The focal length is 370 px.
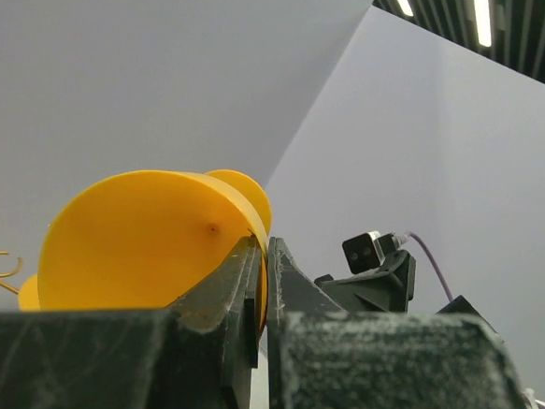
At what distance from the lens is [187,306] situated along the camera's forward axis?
77mm

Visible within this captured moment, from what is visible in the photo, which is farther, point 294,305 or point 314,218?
point 314,218

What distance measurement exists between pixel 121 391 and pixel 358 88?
1028 millimetres

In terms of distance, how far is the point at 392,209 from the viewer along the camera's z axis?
0.923 meters

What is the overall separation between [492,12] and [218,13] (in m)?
3.486

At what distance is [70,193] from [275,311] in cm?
69.3

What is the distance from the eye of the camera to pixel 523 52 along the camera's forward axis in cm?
327.3

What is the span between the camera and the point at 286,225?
3.481 ft

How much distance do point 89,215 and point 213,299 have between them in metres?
0.085

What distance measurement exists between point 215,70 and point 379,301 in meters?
0.581

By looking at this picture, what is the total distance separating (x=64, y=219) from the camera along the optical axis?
0.451ft

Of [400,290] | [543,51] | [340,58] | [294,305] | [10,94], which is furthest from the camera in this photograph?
[543,51]

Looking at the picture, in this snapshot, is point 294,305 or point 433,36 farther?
point 433,36

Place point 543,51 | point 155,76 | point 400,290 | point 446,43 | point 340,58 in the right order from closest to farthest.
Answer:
1. point 400,290
2. point 155,76
3. point 446,43
4. point 340,58
5. point 543,51

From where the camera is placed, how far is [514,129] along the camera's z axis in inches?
31.73

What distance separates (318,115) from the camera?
1026 mm

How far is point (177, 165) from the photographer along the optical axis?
31.70 inches

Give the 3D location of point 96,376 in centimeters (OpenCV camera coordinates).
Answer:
(-1.5, 1.4, 3.0)

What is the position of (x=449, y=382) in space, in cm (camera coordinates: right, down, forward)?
(1.4, 1.4, 2.9)

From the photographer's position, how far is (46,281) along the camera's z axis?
0.444ft

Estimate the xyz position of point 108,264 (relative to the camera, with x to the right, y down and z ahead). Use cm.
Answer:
(-6.6, 2.4, 15.0)

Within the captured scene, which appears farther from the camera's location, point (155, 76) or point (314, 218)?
point (314, 218)

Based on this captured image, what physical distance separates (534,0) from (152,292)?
3.564 metres
